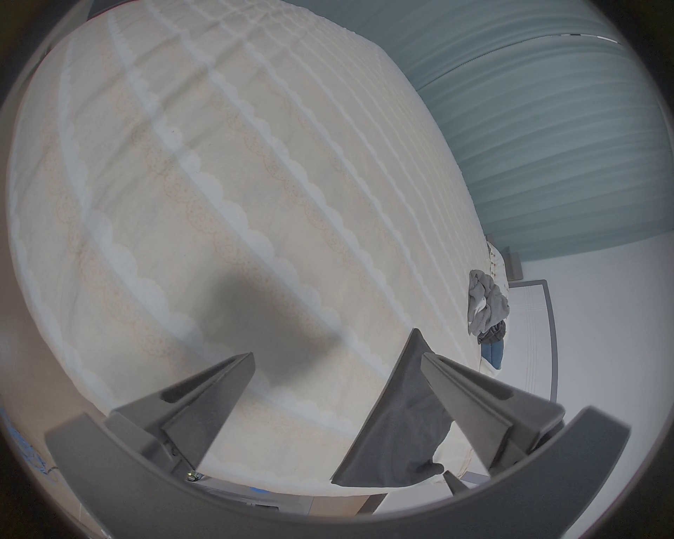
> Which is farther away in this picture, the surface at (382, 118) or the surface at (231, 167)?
surface at (382, 118)
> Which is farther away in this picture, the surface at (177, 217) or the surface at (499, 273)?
surface at (499, 273)
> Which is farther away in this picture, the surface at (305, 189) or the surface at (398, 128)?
surface at (398, 128)
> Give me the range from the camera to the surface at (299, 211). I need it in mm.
155
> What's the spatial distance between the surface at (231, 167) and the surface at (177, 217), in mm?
57
